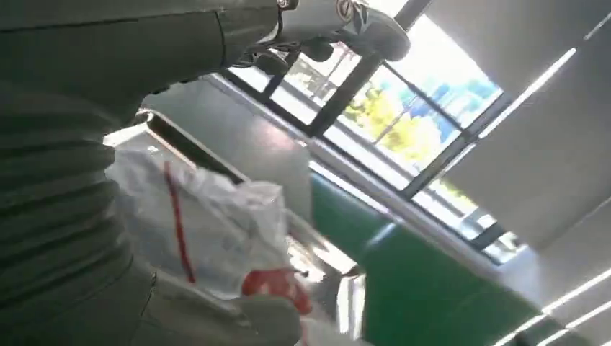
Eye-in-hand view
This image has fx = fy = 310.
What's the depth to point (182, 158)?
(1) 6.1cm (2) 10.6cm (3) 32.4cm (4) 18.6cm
3
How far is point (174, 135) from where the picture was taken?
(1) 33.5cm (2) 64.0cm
1
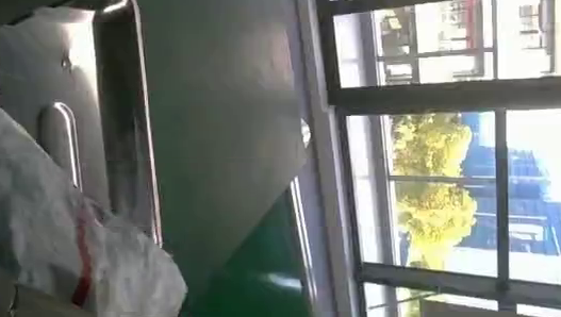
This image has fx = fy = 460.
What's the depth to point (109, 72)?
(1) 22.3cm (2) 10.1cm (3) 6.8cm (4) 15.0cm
1
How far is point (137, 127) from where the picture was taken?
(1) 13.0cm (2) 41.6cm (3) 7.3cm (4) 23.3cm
4
